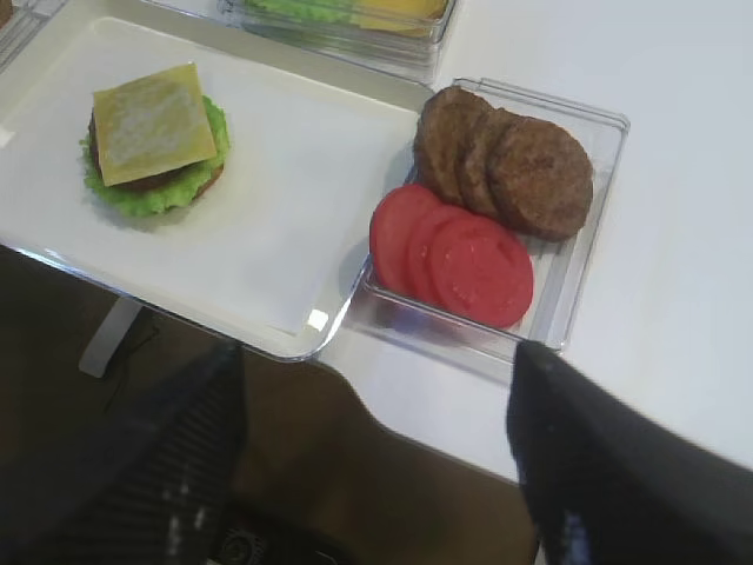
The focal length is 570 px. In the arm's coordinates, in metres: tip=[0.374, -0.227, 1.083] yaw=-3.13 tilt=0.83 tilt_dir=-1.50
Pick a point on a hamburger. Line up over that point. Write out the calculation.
Hamburger: pixel (154, 141)
Spot straight below the gripper: (410, 527)
Offset right in the picture ≈ -0.178 m
Offset up in the picture ≈ 0.236 m
Picture right, in the arm's axes = (cos(yaw), sin(yaw)) = (cos(-3.13), sin(-3.13)) = (-1.000, -0.012)
Picture up, in the arm's axes = (-sin(yaw), cos(yaw)) = (0.012, -1.000)
Move = offset right * picture right + offset up * picture up = -0.178 * (-1.000, -0.012) + 0.236 * (0.012, -1.000) = (0.181, -0.234) m
New position = tip + move = (0.374, -0.227) + (0.181, -0.234) = (0.555, -0.461) m
Distance to move = sqrt(0.181^2 + (-0.234)^2) = 0.296 m
Already lined up (within 0.02 m)? 0.296 >= 0.02, so no
